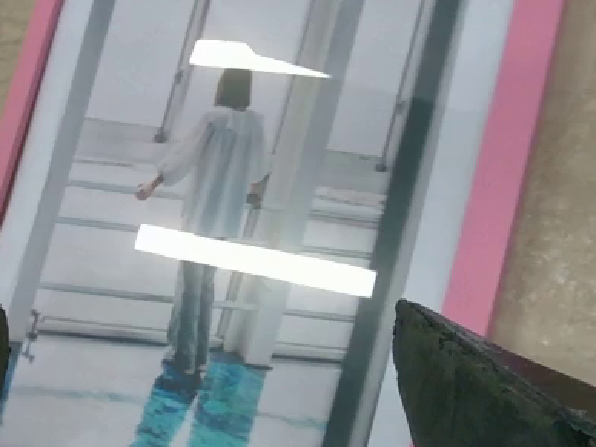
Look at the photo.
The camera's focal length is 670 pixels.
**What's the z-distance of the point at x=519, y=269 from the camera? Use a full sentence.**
In camera coordinates, the point at x=519, y=269 has a depth of 31.7 cm.

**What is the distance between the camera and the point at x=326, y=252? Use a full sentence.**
The distance from the camera to the point at x=326, y=252 is 34.5 cm.

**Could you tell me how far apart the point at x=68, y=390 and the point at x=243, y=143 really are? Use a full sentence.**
The point at x=68, y=390 and the point at x=243, y=143 sit about 18.3 cm from each other.

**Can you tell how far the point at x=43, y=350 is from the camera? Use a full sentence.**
From the lens, the point at x=43, y=350 is about 40.4 cm away.

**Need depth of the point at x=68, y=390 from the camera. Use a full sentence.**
In this image, the depth of the point at x=68, y=390 is roughly 39.2 cm.

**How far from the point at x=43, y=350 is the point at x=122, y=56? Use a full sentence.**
The straight-line distance between the point at x=122, y=56 and the point at x=43, y=350 is 19.5 cm.

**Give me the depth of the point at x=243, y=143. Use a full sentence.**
The distance from the camera to the point at x=243, y=143 comes out to 37.6 cm.

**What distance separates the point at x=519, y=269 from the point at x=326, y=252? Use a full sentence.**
The estimated distance from the point at x=326, y=252 to the point at x=519, y=269 is 9.0 cm.

